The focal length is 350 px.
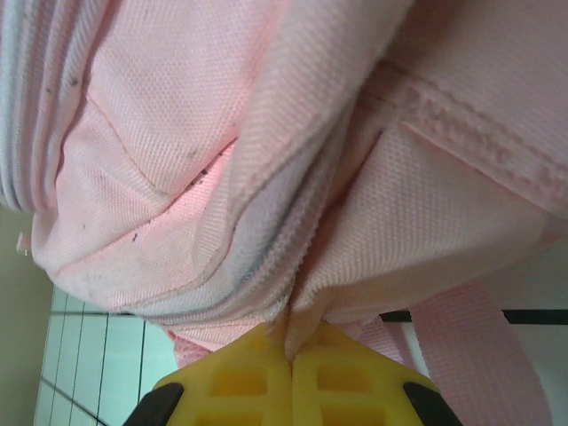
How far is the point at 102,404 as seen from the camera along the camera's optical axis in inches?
13.23

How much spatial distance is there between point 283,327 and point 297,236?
0.082 ft

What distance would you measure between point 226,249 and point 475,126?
5.3 cm

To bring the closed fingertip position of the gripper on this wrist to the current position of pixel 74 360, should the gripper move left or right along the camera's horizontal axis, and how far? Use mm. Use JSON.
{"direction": "left", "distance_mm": 261}

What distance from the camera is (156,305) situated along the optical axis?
0.099 m

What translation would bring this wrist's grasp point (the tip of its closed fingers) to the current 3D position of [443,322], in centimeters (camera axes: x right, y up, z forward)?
(4.6, 0.2, 1.2)

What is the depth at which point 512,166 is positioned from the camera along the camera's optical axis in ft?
0.203

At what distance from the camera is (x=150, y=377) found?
0.880 ft

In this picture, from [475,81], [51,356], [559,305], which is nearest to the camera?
[475,81]

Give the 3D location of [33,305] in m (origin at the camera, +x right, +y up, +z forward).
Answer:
(-0.449, -0.159, 0.621)

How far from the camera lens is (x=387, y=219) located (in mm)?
68

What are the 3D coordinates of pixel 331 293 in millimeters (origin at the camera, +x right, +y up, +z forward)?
(11, -17, 78)

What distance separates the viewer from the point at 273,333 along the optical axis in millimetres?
80

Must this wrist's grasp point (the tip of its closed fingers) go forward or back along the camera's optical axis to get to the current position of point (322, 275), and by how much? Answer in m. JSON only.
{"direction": "back", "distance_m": 0.019}

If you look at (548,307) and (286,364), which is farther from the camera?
(548,307)

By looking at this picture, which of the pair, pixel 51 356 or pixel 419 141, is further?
pixel 51 356

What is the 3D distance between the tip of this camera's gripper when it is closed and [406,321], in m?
0.057

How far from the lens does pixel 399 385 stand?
2.41 inches

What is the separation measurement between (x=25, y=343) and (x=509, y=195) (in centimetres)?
76.5

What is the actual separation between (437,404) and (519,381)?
5.5 centimetres

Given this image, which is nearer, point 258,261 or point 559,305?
point 258,261

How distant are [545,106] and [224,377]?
7.7 cm

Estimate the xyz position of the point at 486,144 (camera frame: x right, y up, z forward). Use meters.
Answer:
(0.036, 0.013, 0.061)

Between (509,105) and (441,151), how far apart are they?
0.013 metres

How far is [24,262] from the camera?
62.9 cm

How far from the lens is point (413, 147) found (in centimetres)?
6.2

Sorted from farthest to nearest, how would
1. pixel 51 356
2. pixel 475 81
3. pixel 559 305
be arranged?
1. pixel 51 356
2. pixel 559 305
3. pixel 475 81
